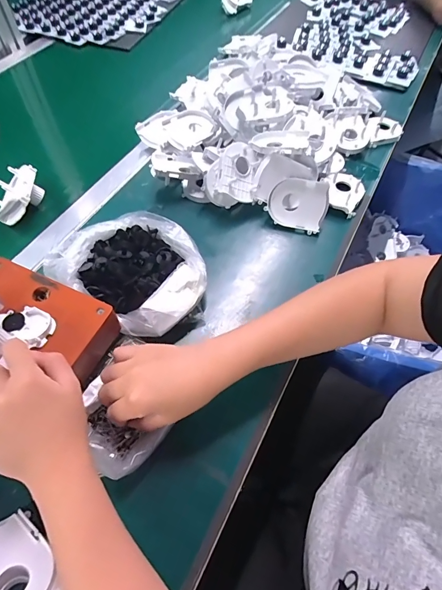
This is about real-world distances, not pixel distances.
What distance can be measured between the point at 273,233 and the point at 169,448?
30.9 cm

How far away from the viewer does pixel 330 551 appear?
11.51 inches

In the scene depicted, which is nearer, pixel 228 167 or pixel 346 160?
pixel 228 167

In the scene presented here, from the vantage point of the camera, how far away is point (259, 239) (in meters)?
0.494

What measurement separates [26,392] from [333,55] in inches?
32.83

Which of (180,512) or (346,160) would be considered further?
(346,160)

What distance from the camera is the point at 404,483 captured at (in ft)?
0.839

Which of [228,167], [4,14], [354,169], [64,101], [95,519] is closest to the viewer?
[95,519]

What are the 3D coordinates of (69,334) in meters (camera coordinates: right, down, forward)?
(-0.146, 0.038, 0.336)

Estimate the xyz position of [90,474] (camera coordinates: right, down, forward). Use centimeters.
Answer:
(-10.2, 14.1, 27.3)

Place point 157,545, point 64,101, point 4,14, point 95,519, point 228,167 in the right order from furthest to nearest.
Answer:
1. point 64,101
2. point 4,14
3. point 228,167
4. point 157,545
5. point 95,519

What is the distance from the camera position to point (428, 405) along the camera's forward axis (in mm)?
260

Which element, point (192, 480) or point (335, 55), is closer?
point (192, 480)

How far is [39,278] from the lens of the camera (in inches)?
14.40

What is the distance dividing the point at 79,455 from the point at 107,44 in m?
0.850

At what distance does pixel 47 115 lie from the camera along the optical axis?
876 mm

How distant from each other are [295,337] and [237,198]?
0.234m

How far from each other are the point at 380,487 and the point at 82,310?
0.304m

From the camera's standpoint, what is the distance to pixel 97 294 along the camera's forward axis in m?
0.400

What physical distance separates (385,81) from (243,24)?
0.424m

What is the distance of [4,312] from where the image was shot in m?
0.341

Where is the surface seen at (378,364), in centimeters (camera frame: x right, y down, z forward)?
(25.4, 11.2, 56.5)

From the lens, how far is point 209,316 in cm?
42.9
